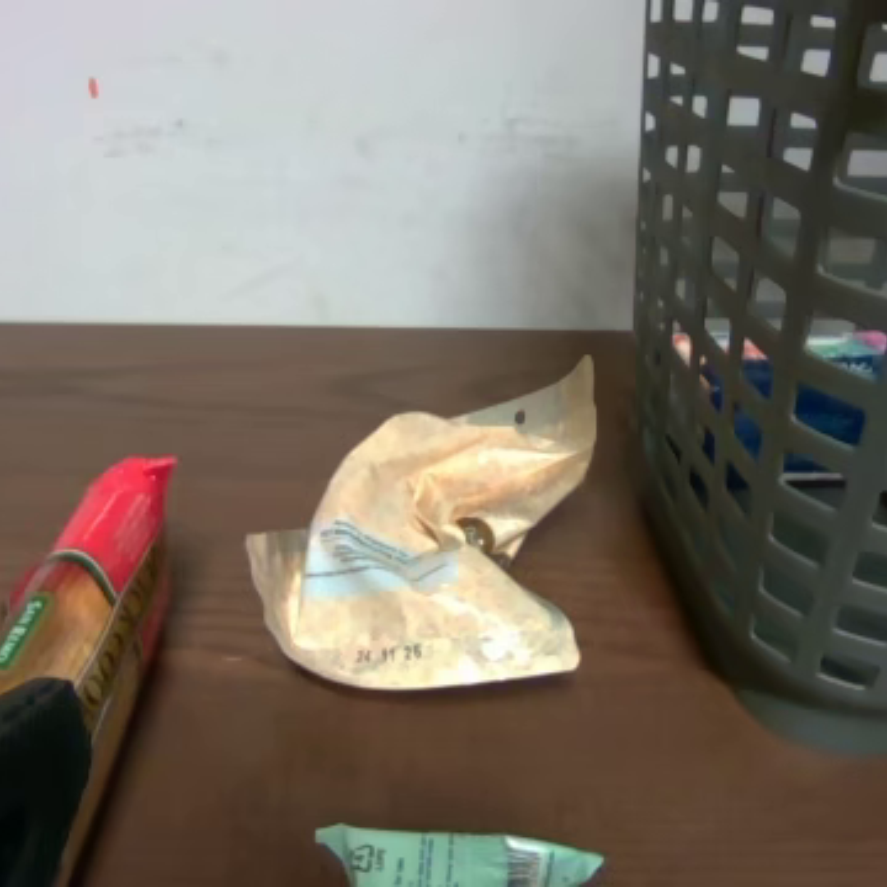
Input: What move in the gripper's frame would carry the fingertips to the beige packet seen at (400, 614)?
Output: left by 0.023 m, down by 0.117 m, forward by 0.170 m
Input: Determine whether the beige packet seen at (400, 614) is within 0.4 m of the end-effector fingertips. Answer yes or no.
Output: yes
